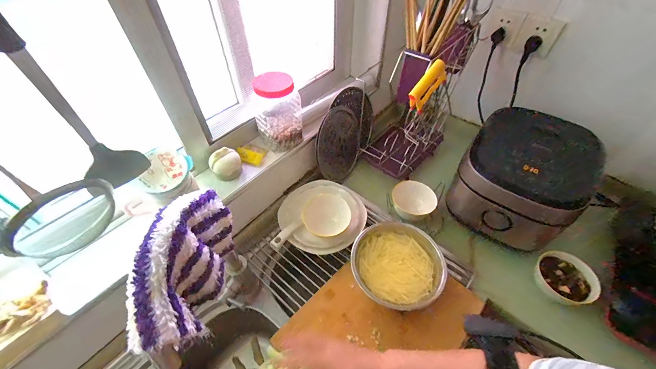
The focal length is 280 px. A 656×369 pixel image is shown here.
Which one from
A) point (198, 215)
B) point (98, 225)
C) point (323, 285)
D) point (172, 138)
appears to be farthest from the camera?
point (323, 285)

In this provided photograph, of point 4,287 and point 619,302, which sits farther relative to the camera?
point 619,302

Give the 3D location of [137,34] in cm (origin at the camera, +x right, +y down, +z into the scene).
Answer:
(-28.7, -22.5, 42.1)

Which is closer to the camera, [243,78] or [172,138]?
[172,138]

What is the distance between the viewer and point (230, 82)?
0.71m

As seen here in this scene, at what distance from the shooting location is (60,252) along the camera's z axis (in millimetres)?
388

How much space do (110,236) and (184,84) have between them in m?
0.35

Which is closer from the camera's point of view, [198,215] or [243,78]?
[198,215]

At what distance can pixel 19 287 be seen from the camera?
0.45 meters

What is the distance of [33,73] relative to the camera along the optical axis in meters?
0.30

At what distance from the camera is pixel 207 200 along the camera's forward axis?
0.40 metres

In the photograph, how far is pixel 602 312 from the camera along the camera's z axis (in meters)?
0.59

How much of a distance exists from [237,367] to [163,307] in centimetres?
57.0

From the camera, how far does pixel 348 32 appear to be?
810mm

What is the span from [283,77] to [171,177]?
1.026ft

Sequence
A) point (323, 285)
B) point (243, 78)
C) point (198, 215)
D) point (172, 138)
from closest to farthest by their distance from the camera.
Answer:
point (198, 215)
point (172, 138)
point (323, 285)
point (243, 78)

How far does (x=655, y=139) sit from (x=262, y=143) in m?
1.13

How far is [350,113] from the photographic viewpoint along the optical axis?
2.648ft

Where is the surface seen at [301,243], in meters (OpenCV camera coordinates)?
(-0.064, 0.140, 0.667)

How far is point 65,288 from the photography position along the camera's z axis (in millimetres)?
507

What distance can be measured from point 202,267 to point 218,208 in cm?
10.2

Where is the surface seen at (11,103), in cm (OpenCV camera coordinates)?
(-45.1, -11.5, 39.9)

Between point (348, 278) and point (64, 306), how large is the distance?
0.53 m
